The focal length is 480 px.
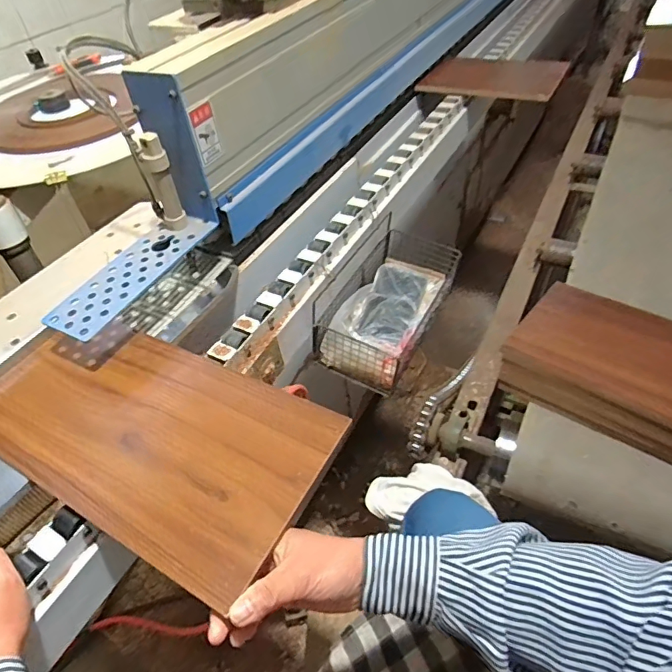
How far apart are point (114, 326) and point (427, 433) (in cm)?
47.9

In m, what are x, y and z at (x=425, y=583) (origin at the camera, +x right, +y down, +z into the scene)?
(0.070, 0.196, 0.374)

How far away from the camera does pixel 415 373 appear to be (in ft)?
5.337

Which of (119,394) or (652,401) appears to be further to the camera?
(652,401)

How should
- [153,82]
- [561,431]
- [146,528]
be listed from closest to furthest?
1. [146,528]
2. [153,82]
3. [561,431]

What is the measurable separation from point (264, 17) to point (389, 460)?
119.3cm

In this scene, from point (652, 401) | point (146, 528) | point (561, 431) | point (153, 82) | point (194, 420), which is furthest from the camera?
point (561, 431)

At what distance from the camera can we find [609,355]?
27.22 inches

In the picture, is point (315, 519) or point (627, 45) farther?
point (627, 45)

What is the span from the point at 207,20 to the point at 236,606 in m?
0.779

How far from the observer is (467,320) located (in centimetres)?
181.9

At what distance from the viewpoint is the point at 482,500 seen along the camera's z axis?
72.6cm

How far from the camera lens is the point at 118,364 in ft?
1.706

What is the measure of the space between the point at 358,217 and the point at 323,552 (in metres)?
0.511

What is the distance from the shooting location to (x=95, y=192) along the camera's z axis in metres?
2.543

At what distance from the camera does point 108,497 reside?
40.6cm

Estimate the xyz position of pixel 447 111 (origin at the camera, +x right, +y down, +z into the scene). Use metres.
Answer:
(0.226, -0.458, 0.998)

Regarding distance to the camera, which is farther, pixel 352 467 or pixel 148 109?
pixel 352 467

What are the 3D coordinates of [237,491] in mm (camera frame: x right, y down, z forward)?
(-86, 135, 403)

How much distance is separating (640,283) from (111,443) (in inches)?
40.85

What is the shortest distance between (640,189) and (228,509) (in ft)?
3.646

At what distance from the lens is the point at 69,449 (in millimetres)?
446

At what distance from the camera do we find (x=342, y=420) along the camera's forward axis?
0.444 metres
